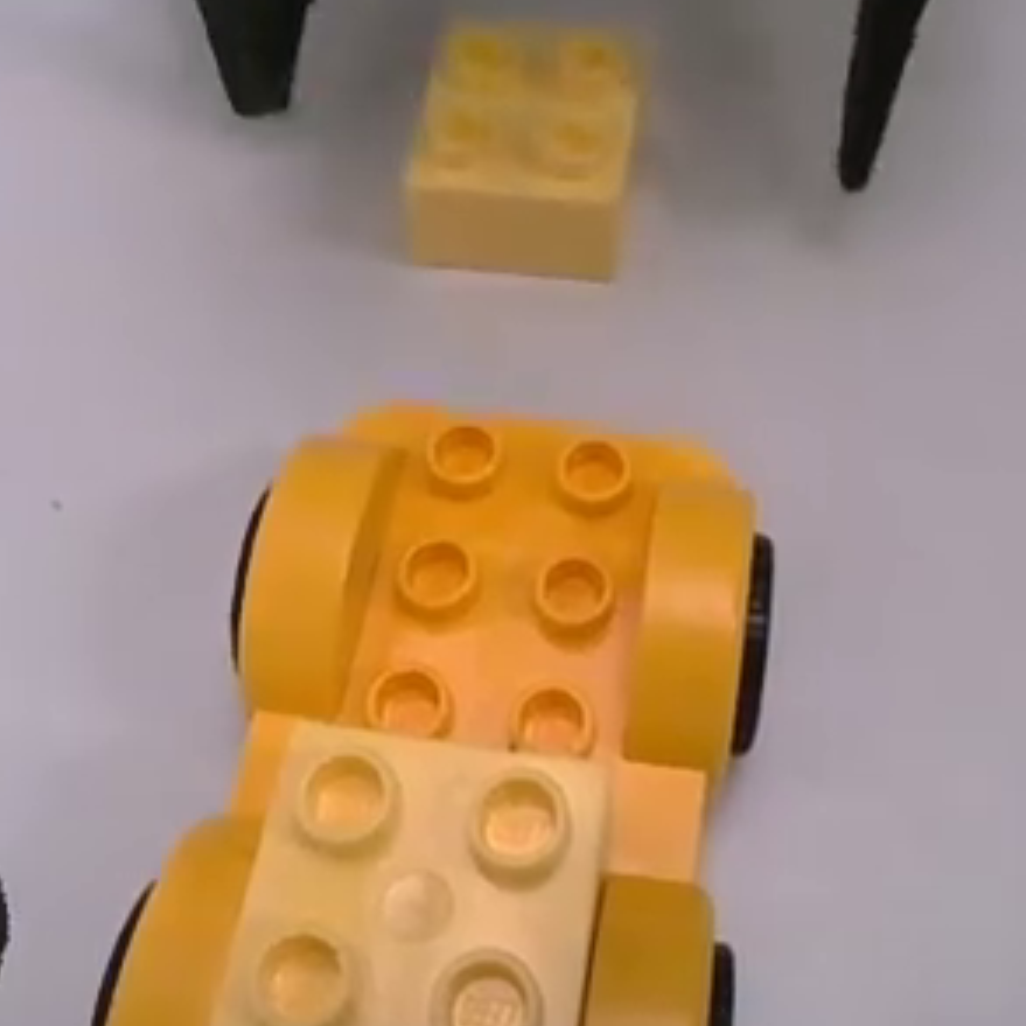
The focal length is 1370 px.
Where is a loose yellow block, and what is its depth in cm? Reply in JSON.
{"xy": [523, 152], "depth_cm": 20.1}
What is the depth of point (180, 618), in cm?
18.0
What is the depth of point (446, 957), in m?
0.120
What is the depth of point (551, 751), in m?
0.150
